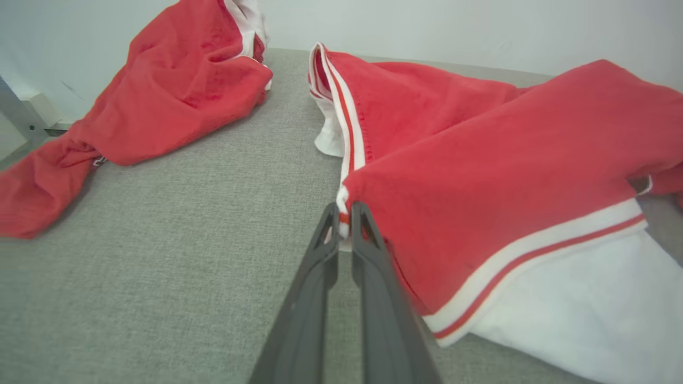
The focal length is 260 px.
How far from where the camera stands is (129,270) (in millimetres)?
146

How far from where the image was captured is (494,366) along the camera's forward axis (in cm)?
12.5

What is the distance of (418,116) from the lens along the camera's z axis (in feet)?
0.630

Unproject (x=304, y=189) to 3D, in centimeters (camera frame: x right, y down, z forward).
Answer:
(-2.5, -1.0, 18.2)

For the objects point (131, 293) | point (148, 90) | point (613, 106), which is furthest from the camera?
point (148, 90)

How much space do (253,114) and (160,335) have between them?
185 millimetres

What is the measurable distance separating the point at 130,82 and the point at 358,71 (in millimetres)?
197

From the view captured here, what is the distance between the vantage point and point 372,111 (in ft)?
0.602

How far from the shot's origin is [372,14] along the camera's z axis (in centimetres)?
49.8

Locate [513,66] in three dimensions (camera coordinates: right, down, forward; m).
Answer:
(0.365, -0.290, 0.538)

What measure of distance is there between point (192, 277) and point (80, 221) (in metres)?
0.094

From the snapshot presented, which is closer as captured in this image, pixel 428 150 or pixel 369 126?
pixel 428 150

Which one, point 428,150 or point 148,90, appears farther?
point 148,90

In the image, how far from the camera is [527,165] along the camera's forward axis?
0.480ft

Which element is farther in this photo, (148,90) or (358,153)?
(148,90)

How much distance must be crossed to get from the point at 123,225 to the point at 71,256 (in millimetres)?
32

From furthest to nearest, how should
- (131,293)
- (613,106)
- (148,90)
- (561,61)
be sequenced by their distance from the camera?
(561,61) → (148,90) → (613,106) → (131,293)

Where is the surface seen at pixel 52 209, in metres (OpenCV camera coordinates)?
(-0.186, 0.004, 0.159)

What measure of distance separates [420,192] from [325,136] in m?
0.106

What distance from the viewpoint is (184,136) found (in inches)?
7.91

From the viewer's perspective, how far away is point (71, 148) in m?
0.184

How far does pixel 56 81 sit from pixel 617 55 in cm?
130.1

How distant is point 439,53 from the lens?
53.5 cm
